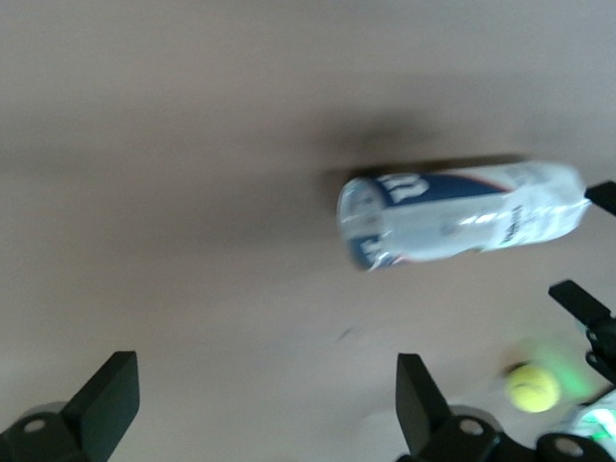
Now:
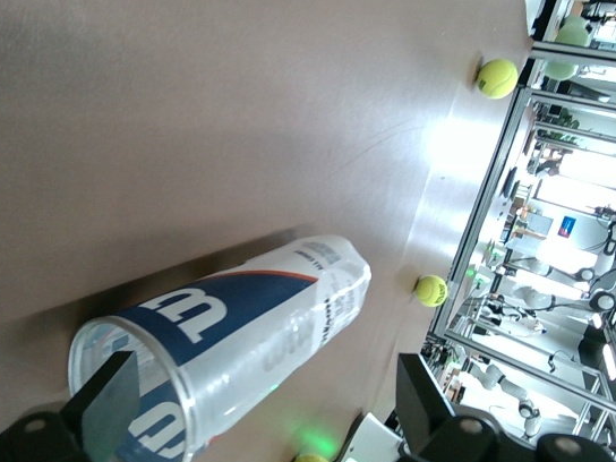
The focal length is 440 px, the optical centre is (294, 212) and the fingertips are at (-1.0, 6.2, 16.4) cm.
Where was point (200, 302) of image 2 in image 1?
[413, 181]
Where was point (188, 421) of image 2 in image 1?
[382, 242]
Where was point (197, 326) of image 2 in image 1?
[401, 194]
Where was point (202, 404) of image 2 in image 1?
[391, 236]
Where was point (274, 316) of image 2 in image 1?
[461, 206]
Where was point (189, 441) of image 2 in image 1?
[381, 253]
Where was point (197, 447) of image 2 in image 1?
[383, 256]
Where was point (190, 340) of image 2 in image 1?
[393, 200]
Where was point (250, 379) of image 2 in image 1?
[429, 235]
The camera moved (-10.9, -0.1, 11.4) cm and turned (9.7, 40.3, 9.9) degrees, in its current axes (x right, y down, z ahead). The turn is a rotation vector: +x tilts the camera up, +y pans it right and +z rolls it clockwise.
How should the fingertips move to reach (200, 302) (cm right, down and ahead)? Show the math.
Same point in image 1: (413, 181)
Lens distortion: small
Without the rotation = (413, 181) rotated by (-9.7, -40.3, -9.9) degrees = (87, 267)
Disparity in x = 87 − 200 = -113 px
Pixels from centre = 87 − 294 = -207 px
Depth = (focal length × move right − pixels from centre × move ahead) ÷ disparity = (440 × (-10.9) − (-207) × 11.4) ÷ (-113) = (-4796 − (-2359.8)) ÷ (-113) = -2436.2 ÷ (-113) = 21.6 cm
Right of the camera = (x − centre x) × depth ÷ focal length = (200 − 294) × 21.6 ÷ 440 = -4.6 cm
Down from the camera = (y − centre y) × depth ÷ focal length = (302 − 212) × 21.6 ÷ 440 = 4.4 cm
Offset = (right, down, depth) − fingertips = (-4.6, 4.4, 21.6) − (-1.0, 6.2, 16.4) = (-3.6, -1.8, 5.2) cm
Is that point where the fingertips would close? no
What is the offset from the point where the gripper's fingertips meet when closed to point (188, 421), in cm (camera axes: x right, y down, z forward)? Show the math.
Same point in image 1: (382, 242)
Lens distortion: small
Without the rotation = (382, 242) rotated by (-9.7, -40.3, -9.9) degrees = (62, 342)
Disparity in x = 62 − 188 = -126 px
Pixels from centre = 62 − 294 = -232 px
Depth = (focal length × move right − pixels from centre × move ahead) ÷ disparity = (440 × (-10.9) − (-232) × 11.4) ÷ (-126) = (-4796 − (-2644.8)) ÷ (-126) = -2151.2 ÷ (-126) = 17.1 cm
Right of the camera = (x − centre x) × depth ÷ focal length = (188 − 294) × 17.1 ÷ 440 = -4.1 cm
Down from the camera = (y − centre y) × depth ÷ focal length = (421 − 212) × 17.1 ÷ 440 = 8.1 cm
Offset = (right, down, depth) − fingertips = (-4.1, 8.1, 17.1) − (-1.0, 6.2, 16.4) = (-3.1, 1.9, 0.7) cm
Is that point where the fingertips would close? no
